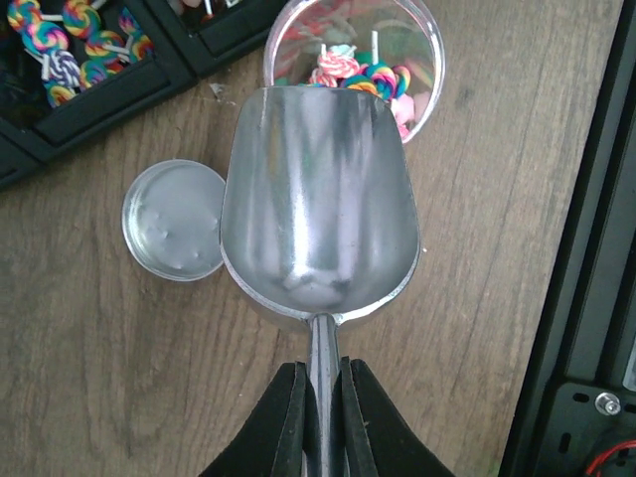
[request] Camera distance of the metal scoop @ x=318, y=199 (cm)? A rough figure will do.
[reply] I'd estimate 11 centimeters.
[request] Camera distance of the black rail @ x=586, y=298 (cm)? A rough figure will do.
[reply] I'd estimate 27 centimeters.
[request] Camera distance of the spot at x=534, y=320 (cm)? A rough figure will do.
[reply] I'd estimate 28 centimeters.
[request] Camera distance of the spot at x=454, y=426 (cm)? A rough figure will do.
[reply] I'd estimate 29 centimeters.
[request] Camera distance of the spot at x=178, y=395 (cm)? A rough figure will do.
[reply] I'd estimate 30 centimeters.
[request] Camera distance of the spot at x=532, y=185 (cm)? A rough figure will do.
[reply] I'd estimate 27 centimeters.
